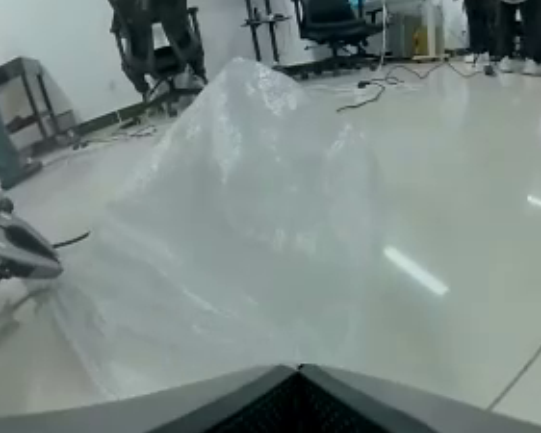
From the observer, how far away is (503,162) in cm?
40.7

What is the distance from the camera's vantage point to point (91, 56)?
8.062ft

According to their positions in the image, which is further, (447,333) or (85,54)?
(85,54)

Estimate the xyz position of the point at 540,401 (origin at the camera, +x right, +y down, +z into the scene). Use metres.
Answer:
(0.172, 0.120, 0.120)

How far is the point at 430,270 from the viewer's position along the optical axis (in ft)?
0.822

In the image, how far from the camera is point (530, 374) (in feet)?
0.452

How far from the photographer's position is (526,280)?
0.670ft

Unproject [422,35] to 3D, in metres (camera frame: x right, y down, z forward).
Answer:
(1.641, -2.052, 2.702)

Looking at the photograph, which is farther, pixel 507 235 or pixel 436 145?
pixel 436 145

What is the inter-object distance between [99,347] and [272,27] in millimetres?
3275

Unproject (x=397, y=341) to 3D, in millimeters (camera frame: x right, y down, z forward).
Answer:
(96, 96, 197)

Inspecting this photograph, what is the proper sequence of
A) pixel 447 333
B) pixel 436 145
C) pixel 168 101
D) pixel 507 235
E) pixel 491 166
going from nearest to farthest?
pixel 447 333, pixel 507 235, pixel 491 166, pixel 436 145, pixel 168 101

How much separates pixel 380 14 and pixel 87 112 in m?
3.342

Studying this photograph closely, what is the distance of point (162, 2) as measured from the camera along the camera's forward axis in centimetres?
157.1

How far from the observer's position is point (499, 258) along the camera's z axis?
236 mm

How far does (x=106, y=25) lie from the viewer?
7.841 ft

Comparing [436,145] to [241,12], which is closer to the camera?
[436,145]

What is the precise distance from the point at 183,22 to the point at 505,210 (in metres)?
2.106

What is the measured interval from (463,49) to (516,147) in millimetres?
4910

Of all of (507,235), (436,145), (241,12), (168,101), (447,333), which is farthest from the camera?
(241,12)

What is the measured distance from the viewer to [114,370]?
0.772 feet

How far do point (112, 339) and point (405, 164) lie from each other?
49.6 cm

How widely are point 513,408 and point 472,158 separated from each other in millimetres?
441
